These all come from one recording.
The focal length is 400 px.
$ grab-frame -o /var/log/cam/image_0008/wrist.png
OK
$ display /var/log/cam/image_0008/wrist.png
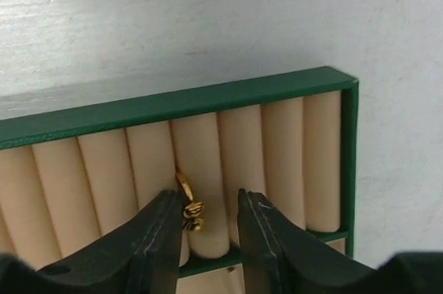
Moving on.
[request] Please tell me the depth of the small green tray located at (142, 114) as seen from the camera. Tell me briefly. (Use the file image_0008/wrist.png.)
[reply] Its depth is about 13.5 centimetres.
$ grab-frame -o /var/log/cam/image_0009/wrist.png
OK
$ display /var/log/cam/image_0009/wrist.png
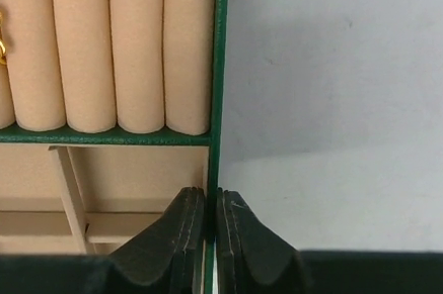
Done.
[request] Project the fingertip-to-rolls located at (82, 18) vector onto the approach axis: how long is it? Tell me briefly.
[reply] That'd be 1.7 centimetres.
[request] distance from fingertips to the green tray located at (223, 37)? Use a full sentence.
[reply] The fingertips are 5.5 centimetres from the green tray located at (223, 37).
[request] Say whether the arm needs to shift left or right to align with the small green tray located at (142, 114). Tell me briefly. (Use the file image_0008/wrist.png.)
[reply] Looks like left.
